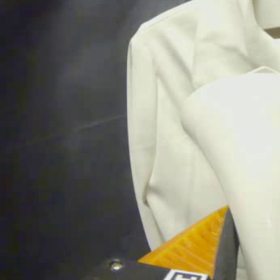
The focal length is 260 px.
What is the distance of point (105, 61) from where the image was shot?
0.469 m

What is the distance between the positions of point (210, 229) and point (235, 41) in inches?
6.05

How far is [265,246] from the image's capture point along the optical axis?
10.5cm

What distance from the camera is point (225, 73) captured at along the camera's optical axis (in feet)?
0.603

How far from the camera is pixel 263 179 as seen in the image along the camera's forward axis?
110 millimetres

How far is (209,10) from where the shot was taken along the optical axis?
7.75 inches

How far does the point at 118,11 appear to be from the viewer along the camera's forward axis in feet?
1.576

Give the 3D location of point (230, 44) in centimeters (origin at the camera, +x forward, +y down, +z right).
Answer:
(17.9, -8.4, 6.6)

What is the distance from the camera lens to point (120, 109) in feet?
1.552

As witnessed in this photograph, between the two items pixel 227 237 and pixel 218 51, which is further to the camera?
pixel 218 51

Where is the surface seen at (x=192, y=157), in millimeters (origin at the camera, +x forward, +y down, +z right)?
(216, 16, 44)

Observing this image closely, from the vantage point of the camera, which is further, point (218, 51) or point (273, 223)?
point (218, 51)

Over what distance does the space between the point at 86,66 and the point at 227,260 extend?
43.3 cm

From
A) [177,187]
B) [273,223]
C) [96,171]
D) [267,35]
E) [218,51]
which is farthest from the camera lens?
[96,171]

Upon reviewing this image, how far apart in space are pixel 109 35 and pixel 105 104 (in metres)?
0.150

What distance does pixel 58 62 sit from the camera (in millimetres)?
439

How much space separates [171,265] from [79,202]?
372mm

